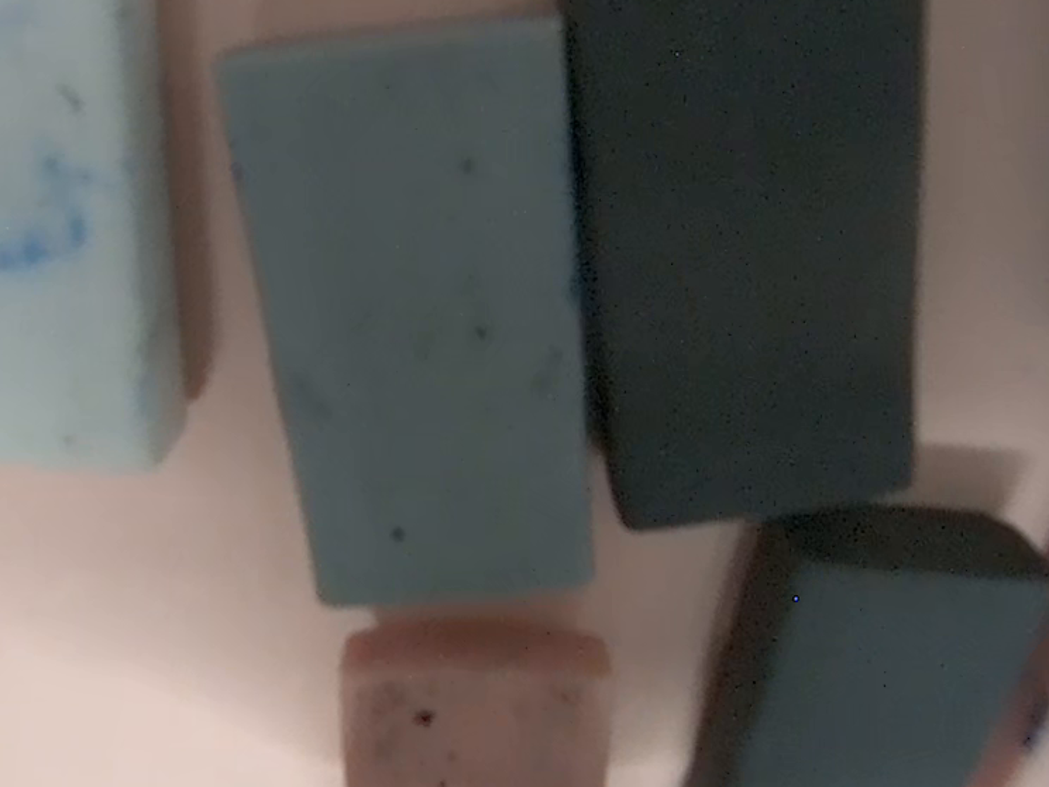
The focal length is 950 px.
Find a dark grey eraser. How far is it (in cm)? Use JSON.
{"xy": [891, 604], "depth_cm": 8.8}
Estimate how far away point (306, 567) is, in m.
0.099
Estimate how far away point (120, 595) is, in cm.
10.0
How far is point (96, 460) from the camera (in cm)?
8.2
